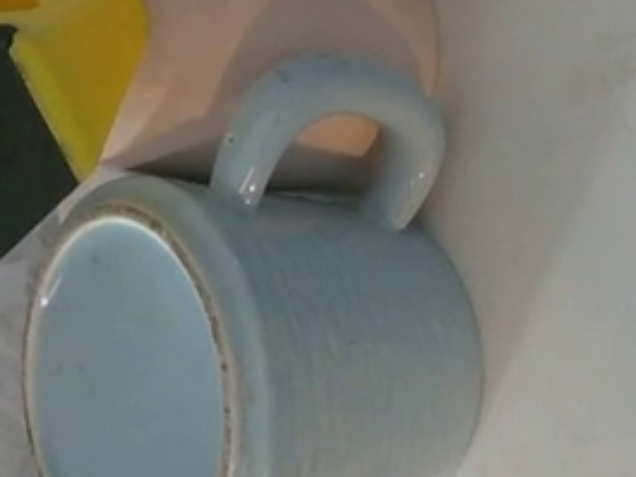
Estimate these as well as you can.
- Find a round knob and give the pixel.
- no round knob in view
